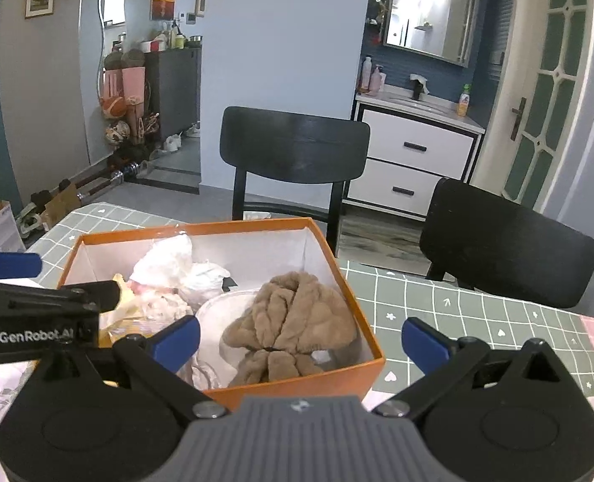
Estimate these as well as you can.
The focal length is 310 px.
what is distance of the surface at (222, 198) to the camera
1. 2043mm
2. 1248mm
1.
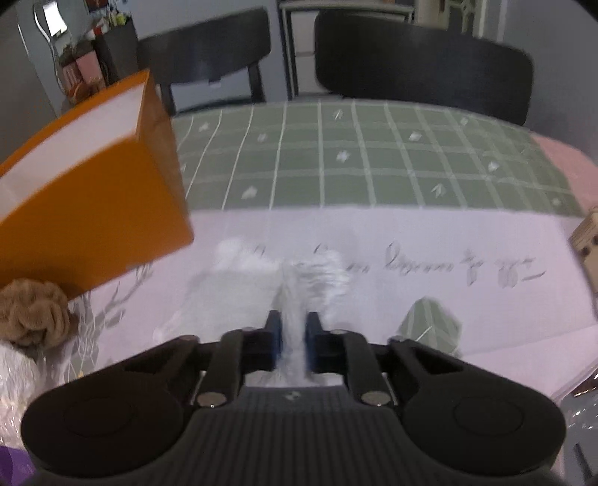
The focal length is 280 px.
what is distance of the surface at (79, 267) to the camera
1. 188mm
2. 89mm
1.
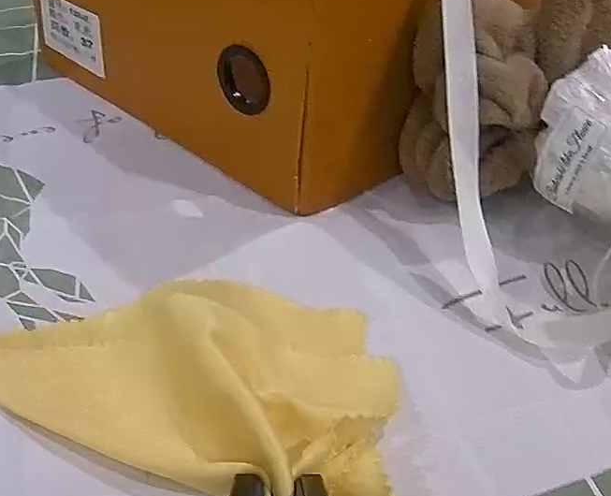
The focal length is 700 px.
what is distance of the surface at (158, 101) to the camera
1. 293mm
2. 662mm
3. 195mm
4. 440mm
1.
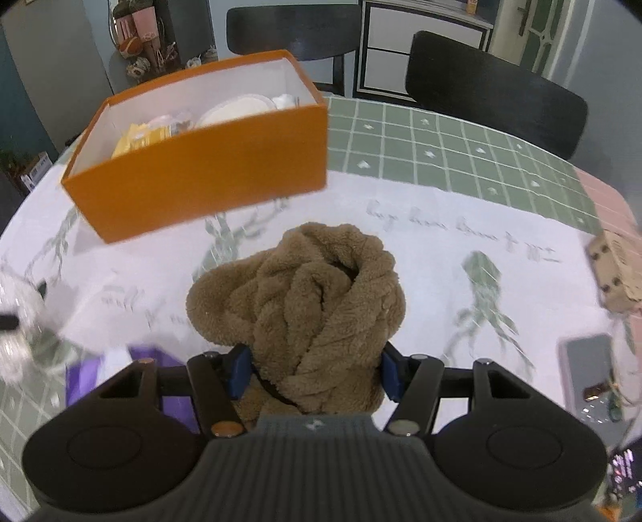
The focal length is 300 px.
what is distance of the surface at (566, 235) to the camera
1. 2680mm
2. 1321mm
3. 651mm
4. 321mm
4.
